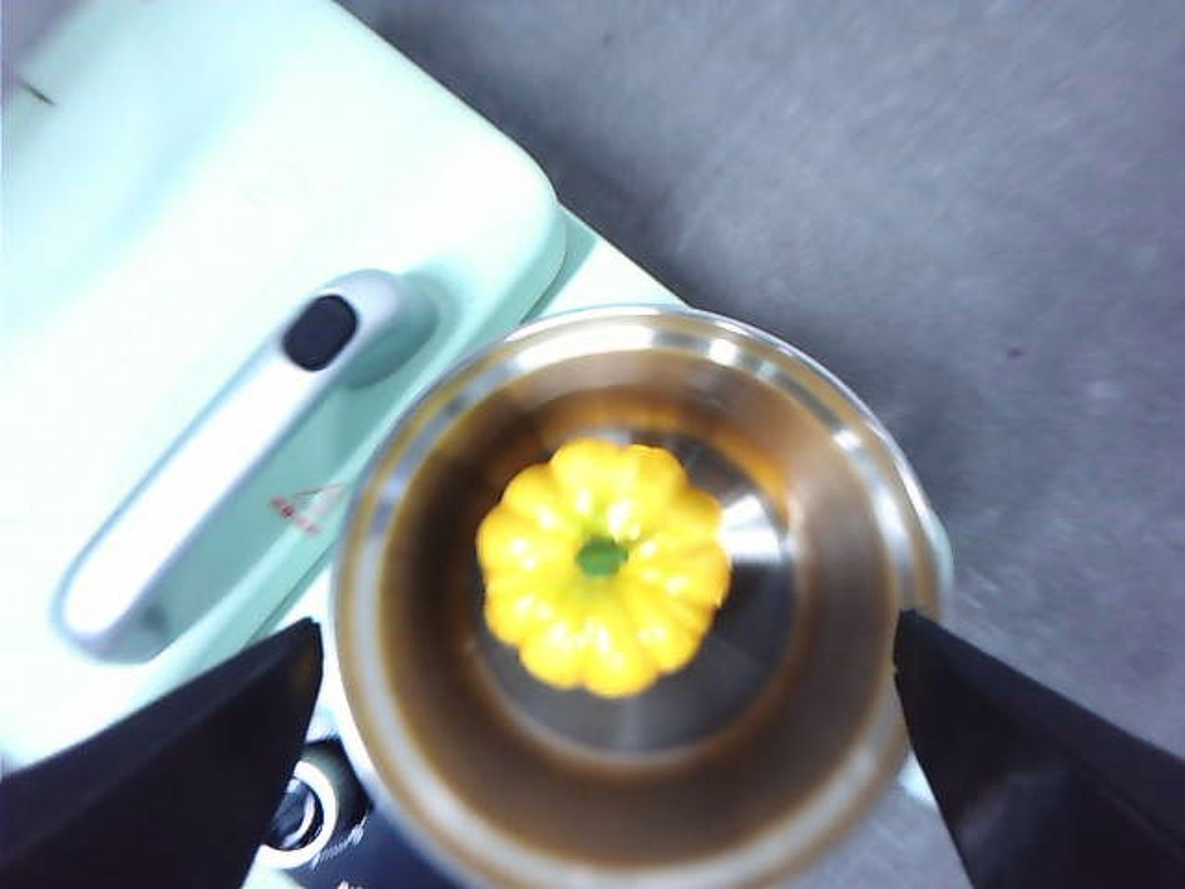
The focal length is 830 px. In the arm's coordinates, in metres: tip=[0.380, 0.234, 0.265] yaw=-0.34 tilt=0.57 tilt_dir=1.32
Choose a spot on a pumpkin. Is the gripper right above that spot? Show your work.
Pumpkin: pixel (602, 565)
Where the gripper would land: (629, 627)
Offset right in the image: about -0.008 m
Offset up in the image: about 0.017 m
Image right, in the arm's axes = (cos(yaw), sin(yaw)) = (cos(-0.34), sin(-0.34)) = (0.943, -0.333)
Image up, in the arm's axes = (-sin(yaw), cos(yaw)) = (0.333, 0.943)
Move = offset right * image right + offset up * image up = -0.008 * (0.943, -0.333) + 0.017 * (0.333, 0.943) = (-0.002, 0.019) m
New position = tip + move = (0.380, 0.234) + (-0.002, 0.019) = (0.378, 0.253) m
Length of the move = sqrt((-0.002)^2 + 0.019^2) = 0.019 m
Lined up (within 0.02 m)? 0.019 < 0.02, so yes
